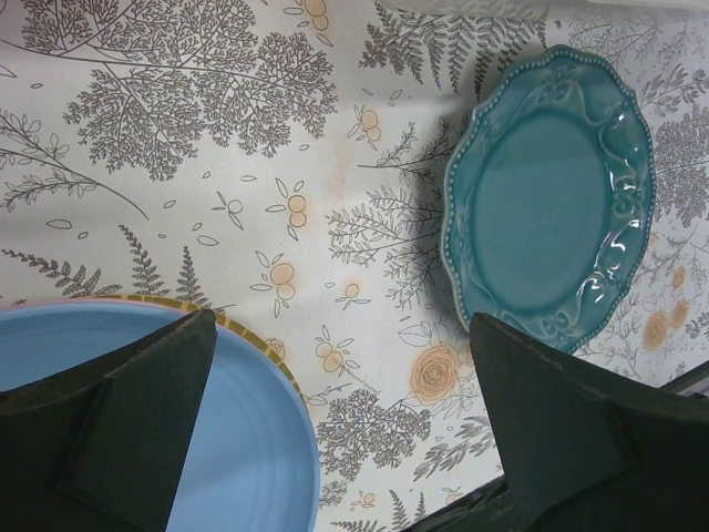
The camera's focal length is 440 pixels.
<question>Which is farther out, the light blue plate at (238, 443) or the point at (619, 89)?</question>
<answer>the point at (619, 89)</answer>
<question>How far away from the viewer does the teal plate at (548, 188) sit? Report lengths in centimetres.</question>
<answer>29.2cm</answer>
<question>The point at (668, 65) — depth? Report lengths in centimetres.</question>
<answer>34.4cm</answer>
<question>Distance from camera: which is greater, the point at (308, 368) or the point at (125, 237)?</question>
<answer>the point at (308, 368)</answer>
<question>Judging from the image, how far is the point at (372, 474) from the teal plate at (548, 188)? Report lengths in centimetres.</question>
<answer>22.2cm</answer>
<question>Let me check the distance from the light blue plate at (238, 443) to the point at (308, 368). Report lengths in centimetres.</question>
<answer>5.6cm</answer>
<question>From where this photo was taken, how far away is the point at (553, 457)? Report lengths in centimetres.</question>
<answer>9.1cm</answer>
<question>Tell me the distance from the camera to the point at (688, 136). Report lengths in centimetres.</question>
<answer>37.5cm</answer>
